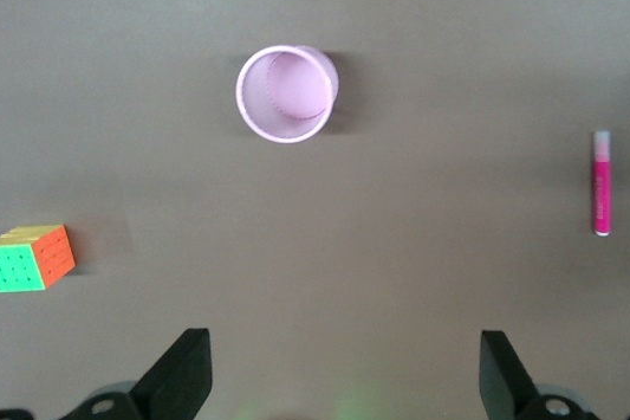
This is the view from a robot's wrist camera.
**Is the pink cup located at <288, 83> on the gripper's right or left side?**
From what I can see, left.

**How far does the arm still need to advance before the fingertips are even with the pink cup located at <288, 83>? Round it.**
36 centimetres along the approach axis.

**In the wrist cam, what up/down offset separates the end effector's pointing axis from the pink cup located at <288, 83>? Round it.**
You need 15 centimetres up.

